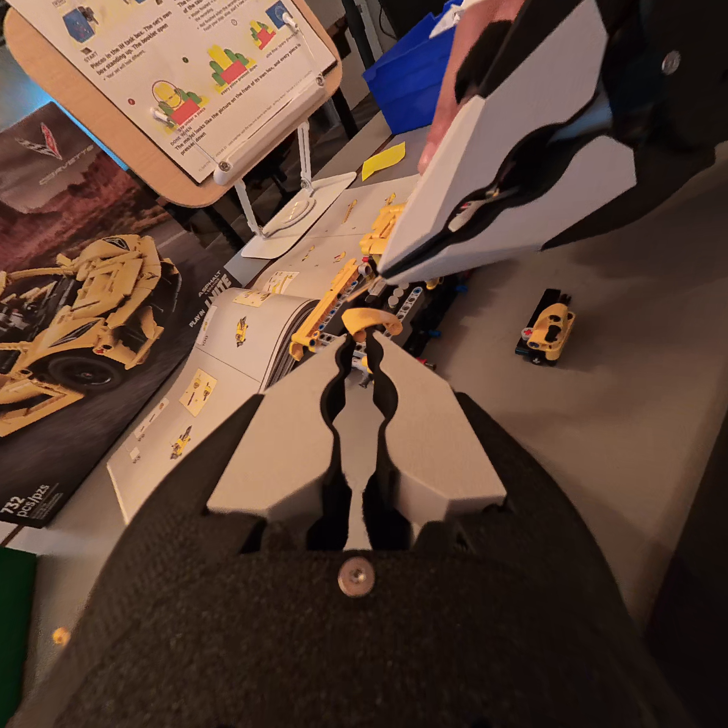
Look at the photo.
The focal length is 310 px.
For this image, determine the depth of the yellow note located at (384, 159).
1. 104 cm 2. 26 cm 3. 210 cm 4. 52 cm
4.

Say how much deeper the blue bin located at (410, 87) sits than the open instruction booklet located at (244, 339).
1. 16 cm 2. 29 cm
1.

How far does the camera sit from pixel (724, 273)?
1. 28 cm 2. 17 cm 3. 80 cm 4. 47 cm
2.

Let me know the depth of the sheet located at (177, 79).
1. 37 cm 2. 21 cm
1.

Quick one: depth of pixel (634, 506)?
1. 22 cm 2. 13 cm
2.

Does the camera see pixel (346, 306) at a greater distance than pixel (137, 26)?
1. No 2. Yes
1.

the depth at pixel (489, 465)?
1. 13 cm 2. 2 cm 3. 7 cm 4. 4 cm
3.

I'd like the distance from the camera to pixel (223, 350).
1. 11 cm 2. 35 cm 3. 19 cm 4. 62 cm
2.

